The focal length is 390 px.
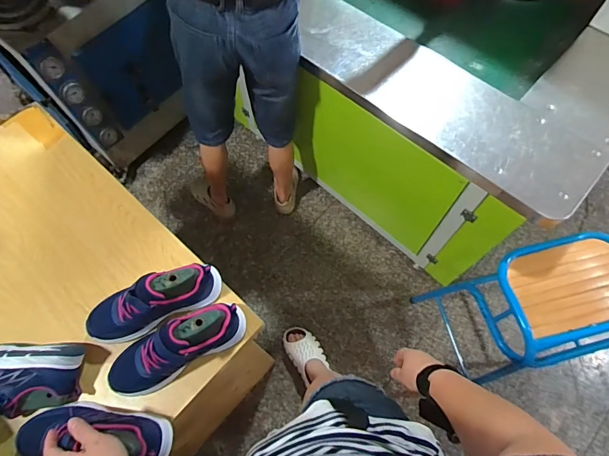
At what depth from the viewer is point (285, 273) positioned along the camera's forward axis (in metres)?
1.547

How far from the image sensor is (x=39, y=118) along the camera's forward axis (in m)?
0.917

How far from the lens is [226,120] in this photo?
3.909ft

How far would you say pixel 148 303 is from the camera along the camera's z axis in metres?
0.648

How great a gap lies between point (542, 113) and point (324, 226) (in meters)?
0.880

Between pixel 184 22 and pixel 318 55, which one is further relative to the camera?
pixel 318 55

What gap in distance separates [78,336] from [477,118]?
102.5cm

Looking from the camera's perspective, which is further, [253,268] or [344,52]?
[253,268]

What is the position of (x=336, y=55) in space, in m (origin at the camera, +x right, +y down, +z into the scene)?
(0.086, -0.468, 1.051)

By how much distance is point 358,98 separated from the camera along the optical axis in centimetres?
103.3

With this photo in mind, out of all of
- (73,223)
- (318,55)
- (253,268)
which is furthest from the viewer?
(253,268)

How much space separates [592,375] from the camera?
4.491ft

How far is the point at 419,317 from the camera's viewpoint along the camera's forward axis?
4.793ft

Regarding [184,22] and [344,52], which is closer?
[184,22]

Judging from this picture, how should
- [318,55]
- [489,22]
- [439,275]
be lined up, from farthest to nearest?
[439,275] > [489,22] > [318,55]

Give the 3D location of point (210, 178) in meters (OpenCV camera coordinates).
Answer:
(-0.340, -0.180, 1.401)

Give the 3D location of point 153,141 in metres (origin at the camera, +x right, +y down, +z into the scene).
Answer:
(-0.666, -0.381, 1.701)

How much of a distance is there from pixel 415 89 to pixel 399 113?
0.096 m

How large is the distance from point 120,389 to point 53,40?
3.412ft

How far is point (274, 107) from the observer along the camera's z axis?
113.4cm

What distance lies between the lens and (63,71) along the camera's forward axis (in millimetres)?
1190

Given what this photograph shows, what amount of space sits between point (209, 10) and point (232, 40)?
74 millimetres

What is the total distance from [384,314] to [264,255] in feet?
1.777
